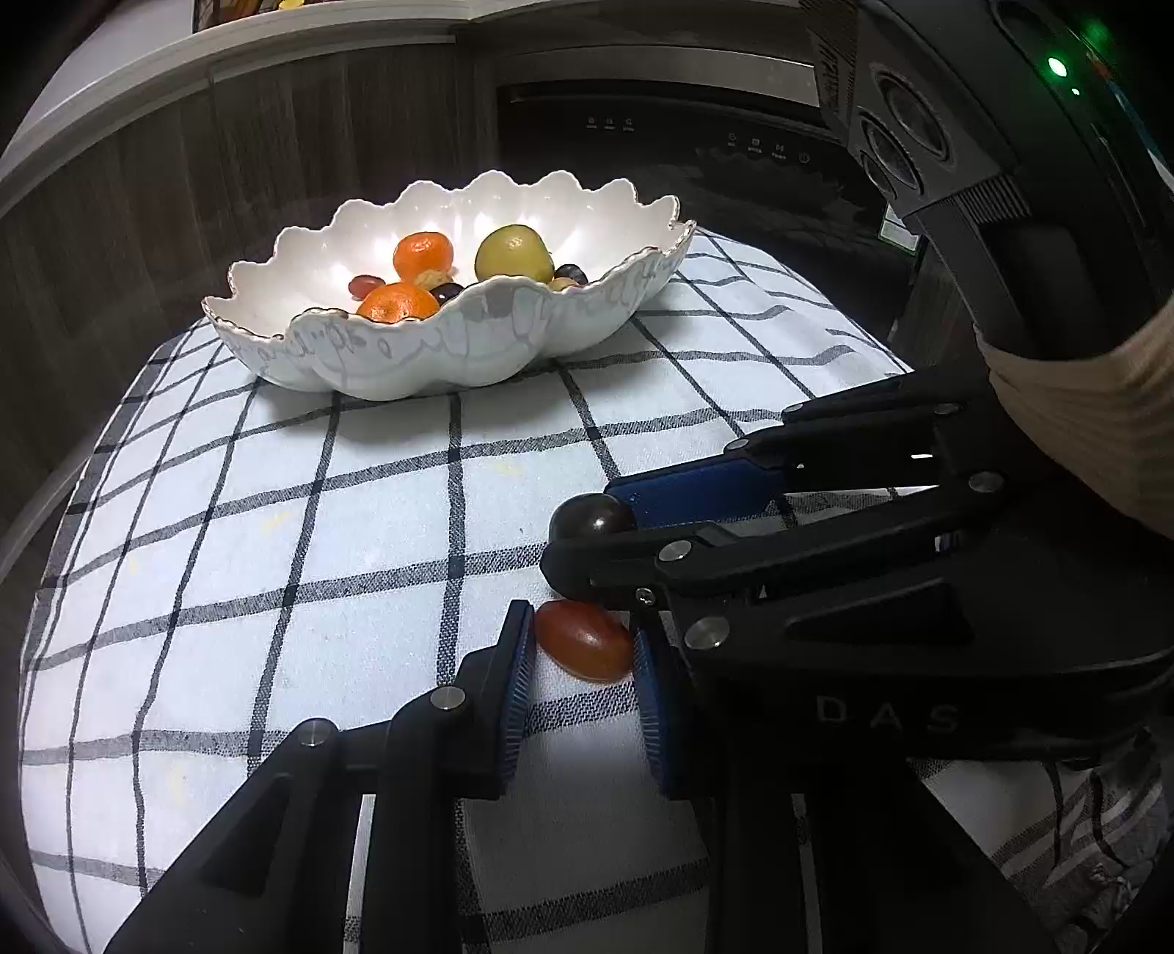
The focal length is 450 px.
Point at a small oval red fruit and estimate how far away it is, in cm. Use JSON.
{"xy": [584, 641], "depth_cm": 11.3}
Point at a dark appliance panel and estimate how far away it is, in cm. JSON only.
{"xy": [660, 133], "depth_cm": 39.8}
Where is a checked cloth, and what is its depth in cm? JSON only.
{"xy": [294, 544], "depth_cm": 14.7}
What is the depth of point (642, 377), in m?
0.215
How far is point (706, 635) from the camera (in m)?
0.065
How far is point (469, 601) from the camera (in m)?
0.135
